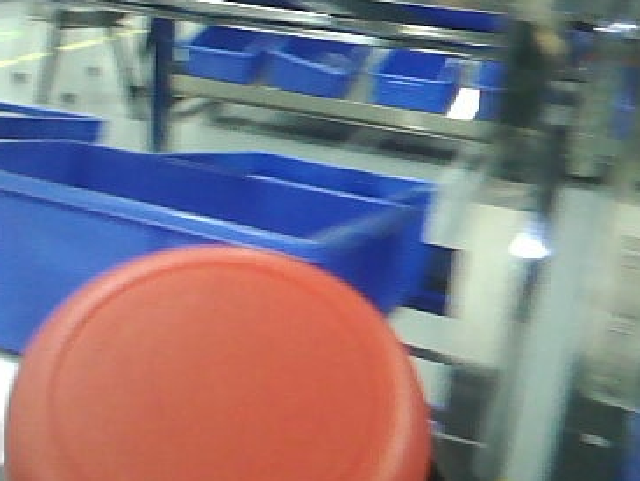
Q1. need distance the red button at pixel x=214, y=427 to the spot at x=462, y=404
Answer in mm.
A1. 611 mm or so.

Q2. From this vantage point, how far off is the red button at pixel x=214, y=427 in mm?
A2. It's roughly 75 mm from the lens.

Q3. What's the z-distance of the spot at x=639, y=64 from the camera in mm?
A3. The depth is 577 mm.

Q4. What's the extra depth of the spot at x=462, y=404 beyond the spot at x=248, y=350 in mm?
A4. 584 mm.

Q5. When you look at this photo, can you tell me which of the two, the spot at x=598, y=327 or the spot at x=193, y=299, is positioned farther away from the camera that took it?
A5. The spot at x=598, y=327, it's more distant.

Q6. Please tell me whether the spot at x=256, y=206 or the spot at x=607, y=229 is farther from the camera.
A6. I'd go with the spot at x=256, y=206.

Q7. How far would I have to move to get from the spot at x=607, y=229 to the spot at x=248, y=350 in a straight line in mm?
A7. 573 mm or so.

